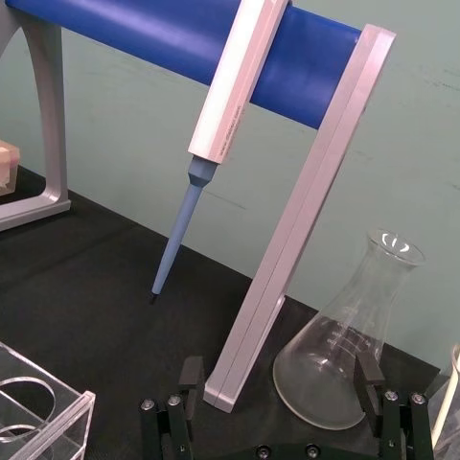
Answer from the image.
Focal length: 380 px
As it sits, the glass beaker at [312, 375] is 0.148 metres tall.
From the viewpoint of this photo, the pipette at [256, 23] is 0.219 metres away.
